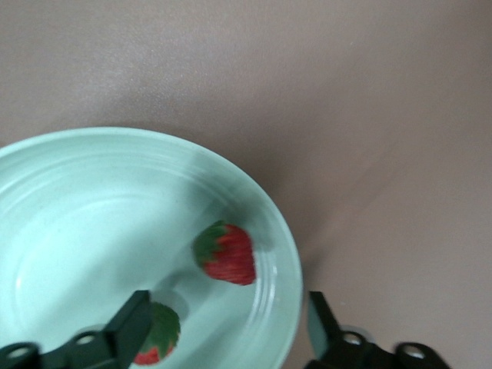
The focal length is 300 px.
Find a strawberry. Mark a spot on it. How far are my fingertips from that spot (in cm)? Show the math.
Where the fingertips would meet: at (229, 300), depth ≈ 16.4 cm
Strawberry: at (223, 247), depth ≈ 15.8 cm
Ahead = object depth - fingertip depth = 15.8 - 16.4 = -0.6 cm
Right of the fingertips ≈ -0.3 cm
Down from the fingertips ≈ -3.0 cm
Distance = sqrt(ahead^2 + right^2 + down^2) = sqrt((-0.6)^2 + (-0.3)^2 + (-3.0)^2) = 3.1 cm
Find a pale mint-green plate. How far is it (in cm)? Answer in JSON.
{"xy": [104, 207], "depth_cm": 16.2}
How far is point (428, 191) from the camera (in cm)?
21.4
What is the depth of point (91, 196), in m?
0.16
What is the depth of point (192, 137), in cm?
17.0
